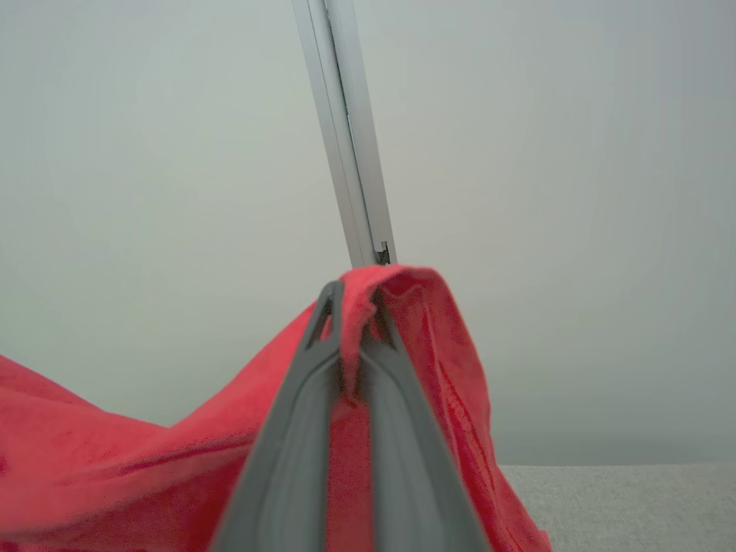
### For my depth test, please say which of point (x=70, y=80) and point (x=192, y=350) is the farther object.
point (x=192, y=350)

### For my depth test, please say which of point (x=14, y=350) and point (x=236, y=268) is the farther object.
point (x=14, y=350)

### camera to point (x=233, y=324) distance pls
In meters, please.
0.664

